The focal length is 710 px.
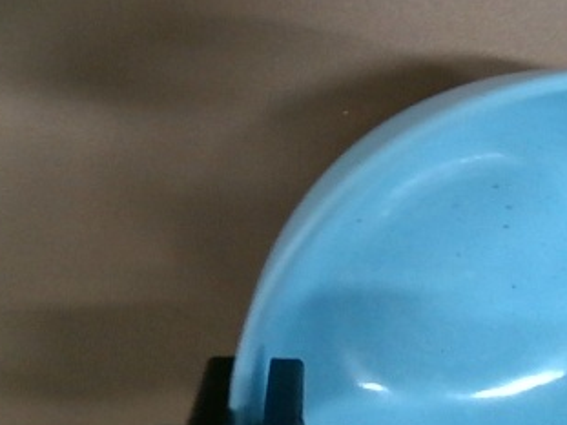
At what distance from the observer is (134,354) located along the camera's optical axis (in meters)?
0.195

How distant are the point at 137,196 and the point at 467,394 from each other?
4.04 inches

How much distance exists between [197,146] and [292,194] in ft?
0.089

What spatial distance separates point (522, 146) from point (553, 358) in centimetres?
6.1

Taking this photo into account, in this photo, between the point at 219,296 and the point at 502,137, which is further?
the point at 219,296

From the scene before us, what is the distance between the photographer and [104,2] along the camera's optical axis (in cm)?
16.0

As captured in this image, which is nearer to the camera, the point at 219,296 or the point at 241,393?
the point at 241,393

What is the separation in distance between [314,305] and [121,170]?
0.058 m

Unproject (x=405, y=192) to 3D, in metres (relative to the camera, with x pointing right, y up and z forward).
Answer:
(0.030, 0.005, 0.173)

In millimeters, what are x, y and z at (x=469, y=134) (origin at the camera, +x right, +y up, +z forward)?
(44, 19, 166)

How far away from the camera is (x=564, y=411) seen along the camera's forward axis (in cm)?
19.0

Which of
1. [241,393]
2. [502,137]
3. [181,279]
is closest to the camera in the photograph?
[241,393]

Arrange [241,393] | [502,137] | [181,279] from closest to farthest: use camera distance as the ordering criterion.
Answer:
[241,393] → [502,137] → [181,279]

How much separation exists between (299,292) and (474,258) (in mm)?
47

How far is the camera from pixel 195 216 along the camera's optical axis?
0.181 metres

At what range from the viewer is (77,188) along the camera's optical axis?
176 millimetres

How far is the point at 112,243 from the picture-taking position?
0.597ft

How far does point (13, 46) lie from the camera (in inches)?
6.36

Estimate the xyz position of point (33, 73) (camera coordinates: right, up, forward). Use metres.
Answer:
(-0.059, 0.033, 0.164)

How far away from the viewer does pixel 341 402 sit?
0.188 m

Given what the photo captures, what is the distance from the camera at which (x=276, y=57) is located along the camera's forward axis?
169 mm
